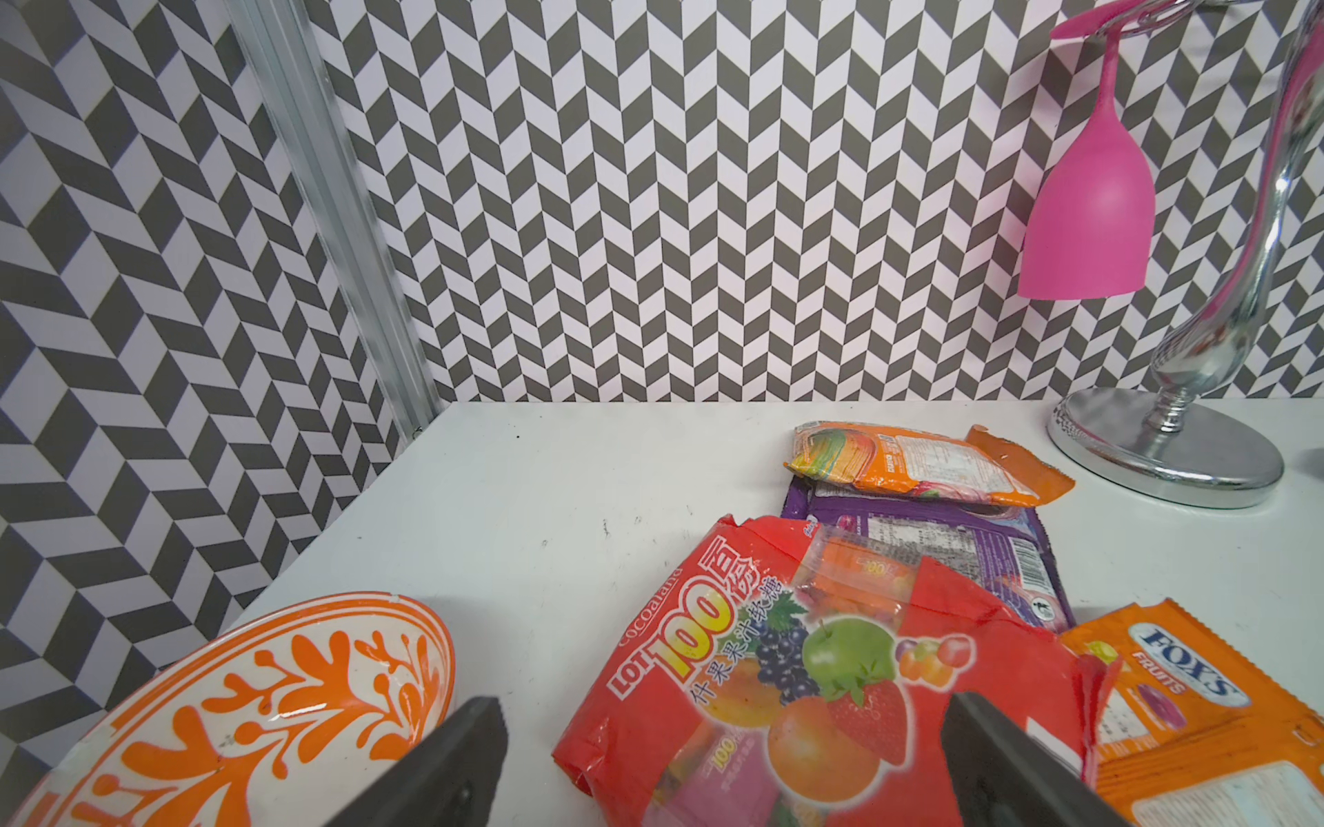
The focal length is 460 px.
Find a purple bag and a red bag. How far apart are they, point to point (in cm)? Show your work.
Purple bag: pixel (968, 551), depth ≈ 26.0 cm
Red bag: pixel (788, 666), depth ≈ 18.0 cm
Gap across the image ≈ 11.8 cm
Depth gap = 26.0 - 18.0 = 8.0 cm
Total distance = √(gap across the image² + depth gap²) = √(11.8² + 8.0²) = 14.3 cm
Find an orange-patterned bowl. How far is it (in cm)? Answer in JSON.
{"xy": [251, 700], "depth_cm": 19.4}
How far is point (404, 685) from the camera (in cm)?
20.3
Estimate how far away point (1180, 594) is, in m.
0.27
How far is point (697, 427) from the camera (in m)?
0.43
